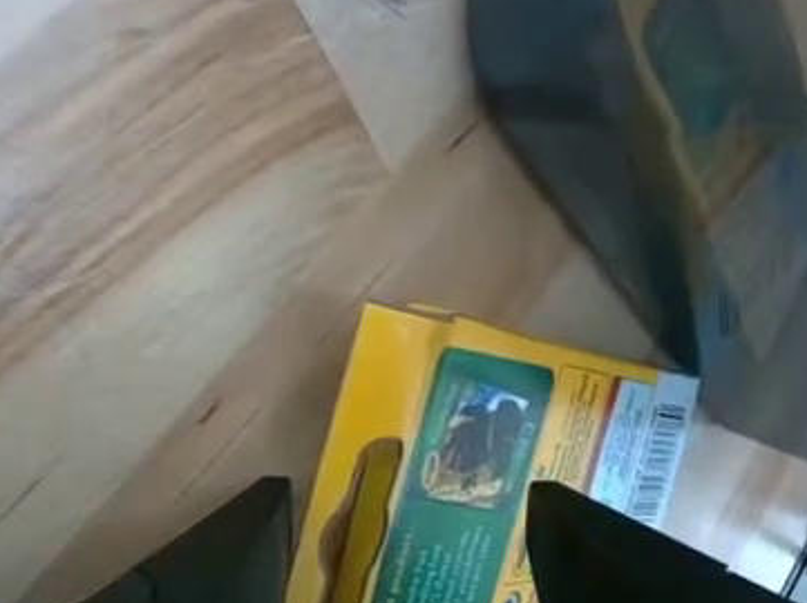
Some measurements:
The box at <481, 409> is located 2.0 cm from the end effector's fingertips.
